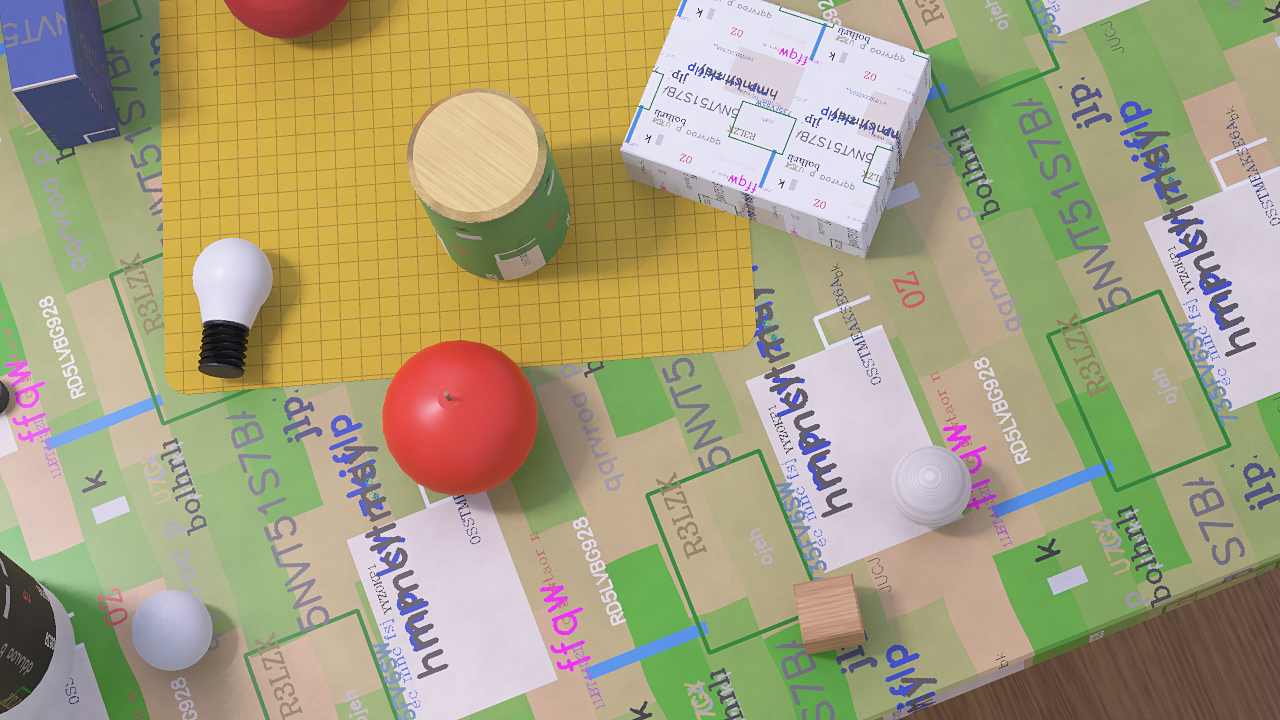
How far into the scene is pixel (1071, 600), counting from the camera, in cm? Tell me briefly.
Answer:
About 181cm.
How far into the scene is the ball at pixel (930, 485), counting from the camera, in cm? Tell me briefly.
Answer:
About 180cm.
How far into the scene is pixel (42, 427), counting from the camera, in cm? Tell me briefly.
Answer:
About 190cm.
